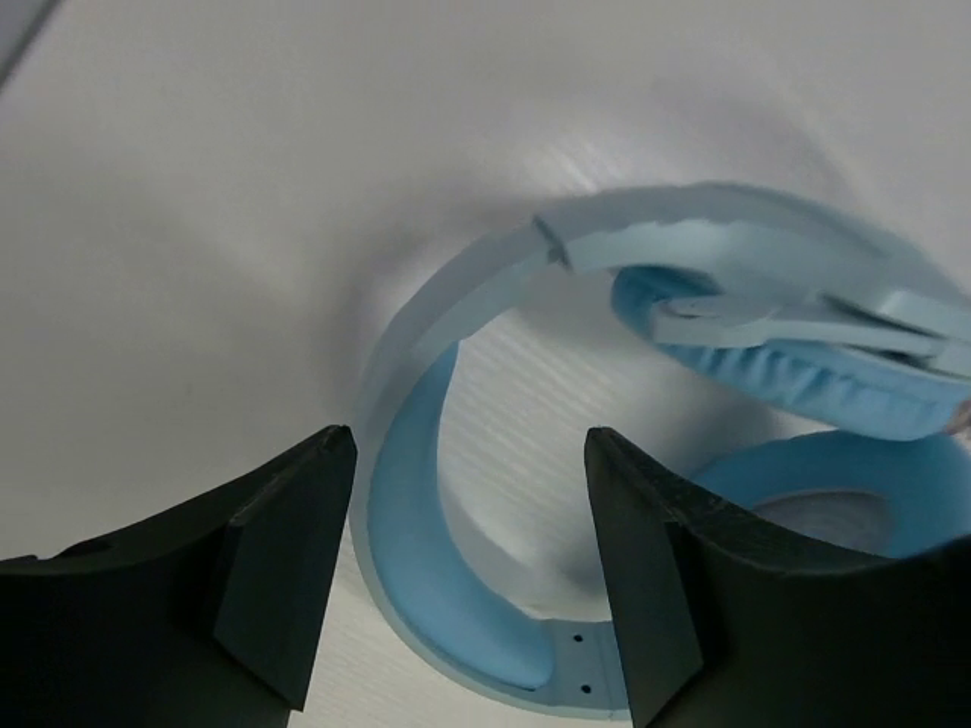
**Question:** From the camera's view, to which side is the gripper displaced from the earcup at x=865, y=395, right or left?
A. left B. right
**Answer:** A

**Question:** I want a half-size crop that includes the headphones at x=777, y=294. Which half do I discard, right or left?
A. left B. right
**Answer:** A

